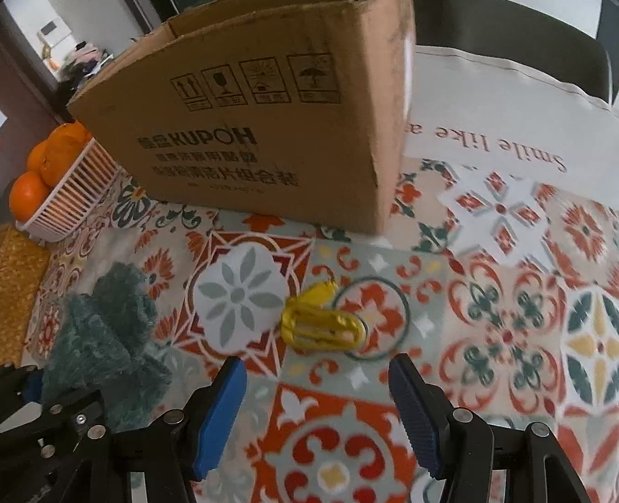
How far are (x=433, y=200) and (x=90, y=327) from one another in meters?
0.232

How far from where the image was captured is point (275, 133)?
12.9 centimetres

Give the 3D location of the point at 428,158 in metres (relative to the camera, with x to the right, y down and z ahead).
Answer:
(0.100, -0.082, 0.219)

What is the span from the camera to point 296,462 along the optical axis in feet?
0.437

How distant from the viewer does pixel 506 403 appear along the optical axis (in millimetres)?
121

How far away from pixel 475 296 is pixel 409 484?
123mm

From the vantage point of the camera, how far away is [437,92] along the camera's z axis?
10.59 inches

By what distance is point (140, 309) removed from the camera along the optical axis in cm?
10.9

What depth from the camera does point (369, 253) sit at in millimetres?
189

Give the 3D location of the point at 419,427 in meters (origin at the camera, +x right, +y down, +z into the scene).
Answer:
(0.035, 0.055, 0.073)

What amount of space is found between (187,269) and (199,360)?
0.076 metres

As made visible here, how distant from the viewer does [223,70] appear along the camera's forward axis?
0.326ft

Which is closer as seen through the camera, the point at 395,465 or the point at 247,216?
the point at 395,465

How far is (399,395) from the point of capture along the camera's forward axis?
0.313 ft

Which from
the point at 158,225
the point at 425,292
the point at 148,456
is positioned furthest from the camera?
the point at 158,225

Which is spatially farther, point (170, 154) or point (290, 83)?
point (170, 154)

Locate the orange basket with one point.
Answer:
(67, 194)

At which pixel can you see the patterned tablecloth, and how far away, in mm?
(519, 300), 149 mm

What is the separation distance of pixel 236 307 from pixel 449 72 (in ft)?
1.253
